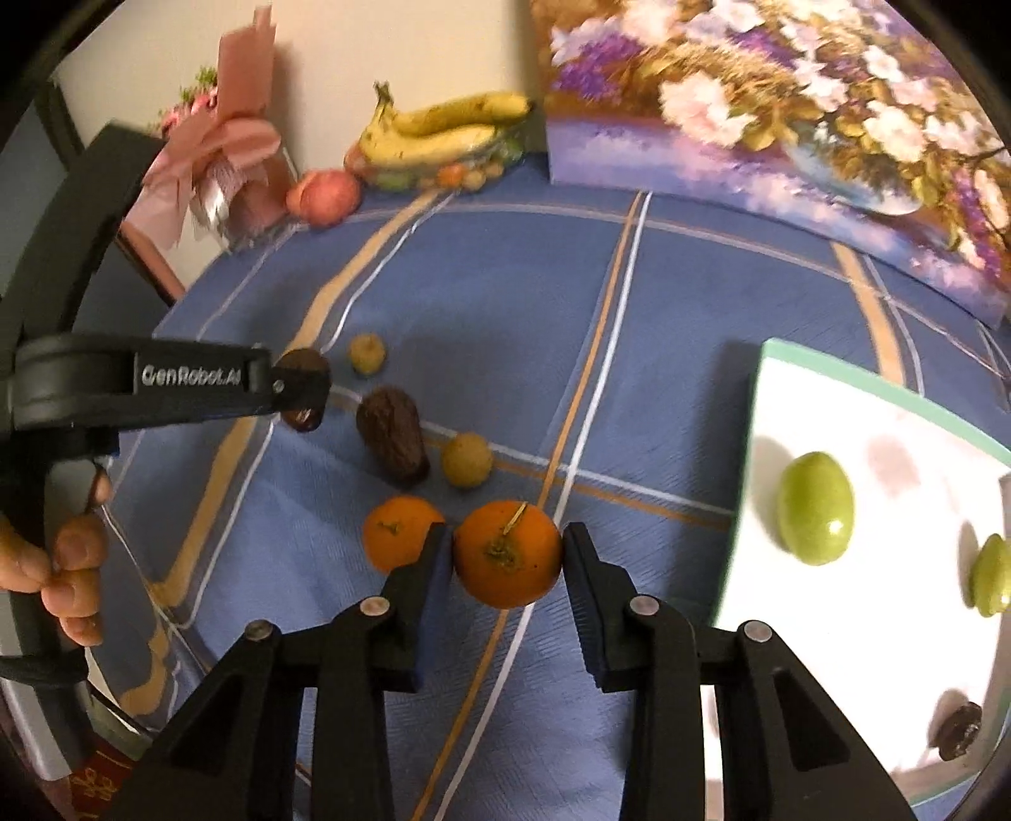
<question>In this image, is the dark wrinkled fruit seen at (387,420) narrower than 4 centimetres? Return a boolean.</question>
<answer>true</answer>
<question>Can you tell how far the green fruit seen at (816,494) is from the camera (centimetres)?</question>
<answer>around 12.0 centimetres</answer>
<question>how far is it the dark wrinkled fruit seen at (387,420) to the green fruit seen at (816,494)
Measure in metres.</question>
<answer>around 0.205 metres</answer>
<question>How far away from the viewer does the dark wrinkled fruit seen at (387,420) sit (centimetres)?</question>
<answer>around 19.4 centimetres</answer>
